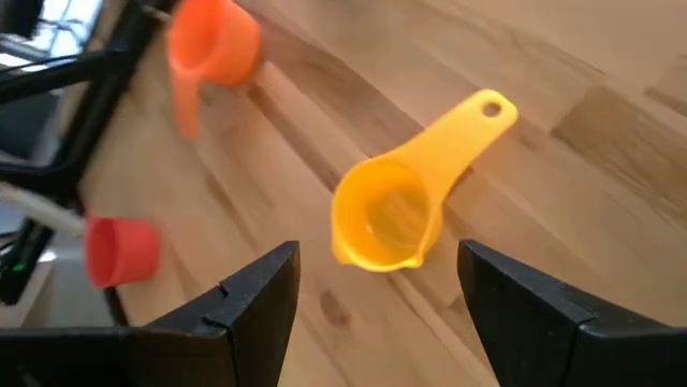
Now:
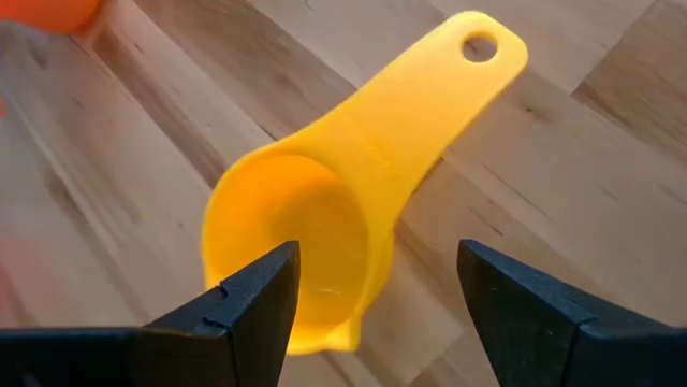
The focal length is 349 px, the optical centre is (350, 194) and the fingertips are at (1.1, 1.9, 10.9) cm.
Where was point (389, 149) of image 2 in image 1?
[441, 163]
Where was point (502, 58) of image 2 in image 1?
[503, 116]
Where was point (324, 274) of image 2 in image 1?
[400, 235]
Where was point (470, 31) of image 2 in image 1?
[486, 101]
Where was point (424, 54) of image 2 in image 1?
[461, 112]
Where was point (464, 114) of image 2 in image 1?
[480, 145]
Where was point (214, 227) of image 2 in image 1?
[339, 206]
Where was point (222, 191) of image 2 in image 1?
[345, 184]
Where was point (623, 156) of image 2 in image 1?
[579, 171]
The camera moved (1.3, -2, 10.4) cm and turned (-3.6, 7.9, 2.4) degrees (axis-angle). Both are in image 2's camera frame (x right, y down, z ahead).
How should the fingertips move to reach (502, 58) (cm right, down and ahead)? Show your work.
Same point in image 1: (503, 116)
Lens distortion: small
With the camera's turn undone = (503, 116) rotated by (3.6, -7.9, -2.4) degrees = (447, 92)
Disparity in x = 447 − 502 = -55 px
Pixels from centre = 447 − 350 = 97 px
Depth = (focal length × move right − pixels from centre × move ahead) ÷ disparity = (349 × 1.3 − 97 × 10.4) ÷ (-55) = (453.7 − 1008.8) ÷ (-55) = -555.1 ÷ (-55) = 10.1 cm
Right of the camera = (x − centre x) × depth ÷ focal length = (502 − 350) × 10.1 ÷ 349 = 4.4 cm
Down from the camera = (y − centre y) × depth ÷ focal length = (58 − 194) × 10.1 ÷ 349 = -3.9 cm
From the fingertips = (right, down, depth) − fingertips = (4.4, -3.9, 10.1) − (1.1, 1.9, 10.9) = (3.3, -5.8, -0.8) cm
Is that point where the fingertips would close? no
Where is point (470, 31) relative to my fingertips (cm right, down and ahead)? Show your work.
Same point in image 1: (486, 101)
Lens distortion: small
With the camera's turn undone = (486, 101) rotated by (3.6, -7.9, -2.4) degrees = (431, 77)
Disparity in y = 77 − 31 = 46 px
Pixels from centre = 77 − 194 = -117 px
Depth = (focal length × move down − pixels from centre × move ahead) ÷ disparity = (349 × (-2) − (-117) × 10.4) ÷ 46 = (-698 − (-1216.8)) ÷ 46 = 518.8 ÷ 46 = 11.3 cm
Right of the camera = (x − centre x) × depth ÷ focal length = (470 − 350) × 11.3 ÷ 349 = 3.9 cm
Down from the camera = (y − centre y) × depth ÷ focal length = (31 − 194) × 11.3 ÷ 349 = -5.3 cm
From the fingertips = (right, down, depth) − fingertips = (3.9, -5.3, 11.3) − (1.1, 1.9, 10.9) = (2.8, -7.2, 0.4) cm
Is that point where the fingertips would close? no
